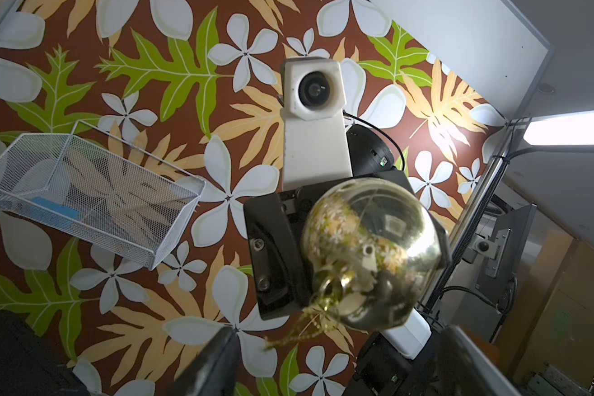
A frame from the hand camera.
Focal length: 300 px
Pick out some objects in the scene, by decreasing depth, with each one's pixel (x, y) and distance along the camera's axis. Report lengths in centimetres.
1. black monitor: [494, 276]; 68.5 cm
2. blue object: [56, 215]; 47.1 cm

